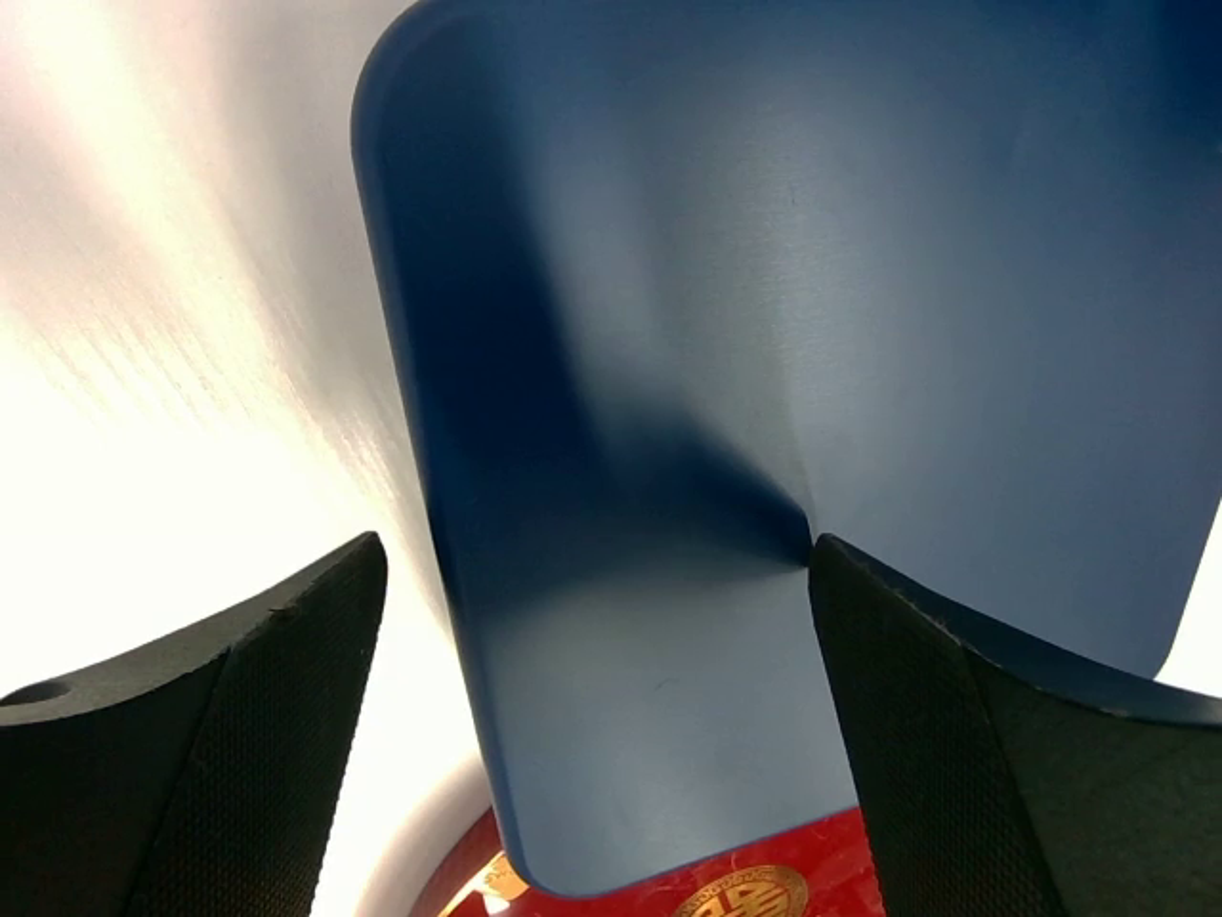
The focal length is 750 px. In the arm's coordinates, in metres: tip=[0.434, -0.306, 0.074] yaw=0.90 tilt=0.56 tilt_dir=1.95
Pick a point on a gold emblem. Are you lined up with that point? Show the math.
Gold emblem: at (760, 889)
Where the gripper would land: (596, 554)
Gap right in the picture ≈ 0.089 m
Gap up in the picture ≈ -0.210 m
Picture right, in the arm's axes = (cos(yaw), sin(yaw)) = (cos(0.90), sin(0.90)) = (0.622, 0.783)
Picture up, in the arm's axes = (-sin(yaw), cos(yaw)) = (-0.783, 0.622)
Move = gap right × picture right + gap up × picture up = 0.089 × (0.622, 0.783) + (-0.210) × (-0.783, 0.622) = (0.220, -0.061) m
Goal = tip + move = (0.434, -0.306) + (0.220, -0.061) = (0.654, -0.367) m
Length of the move = √(0.220² + (-0.061)²) = 0.228 m
Lined up (within 0.02 m)? 0.228 ≥ 0.02, so no
